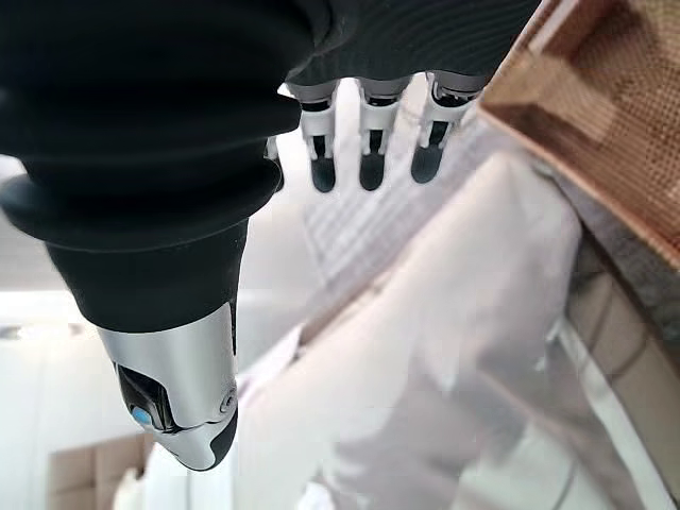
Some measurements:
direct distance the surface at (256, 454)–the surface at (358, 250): 64.1 cm
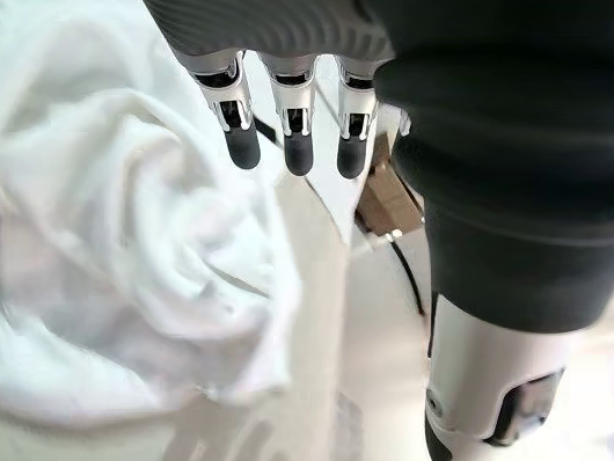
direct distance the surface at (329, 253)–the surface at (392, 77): 38.7 cm
